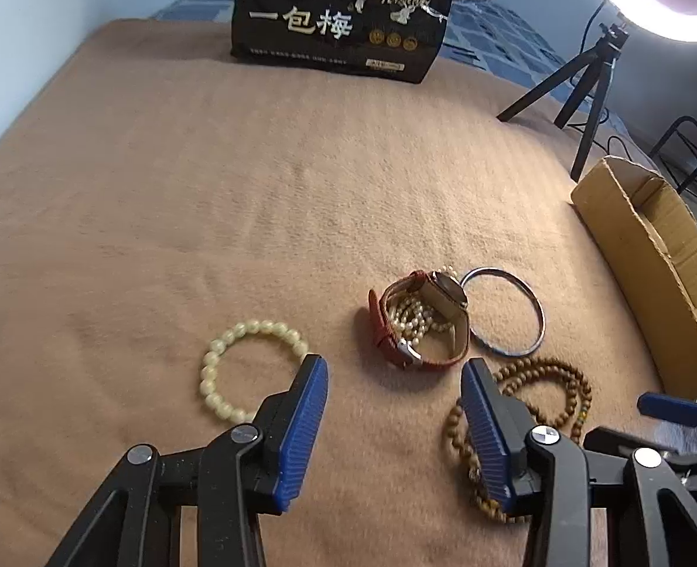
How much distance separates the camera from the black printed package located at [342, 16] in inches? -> 12.1 inches
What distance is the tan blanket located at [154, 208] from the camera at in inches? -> 8.5 inches
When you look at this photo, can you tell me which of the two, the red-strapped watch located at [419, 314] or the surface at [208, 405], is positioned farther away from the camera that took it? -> the red-strapped watch located at [419, 314]
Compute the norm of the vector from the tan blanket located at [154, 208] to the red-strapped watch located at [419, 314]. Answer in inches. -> 7.3 inches
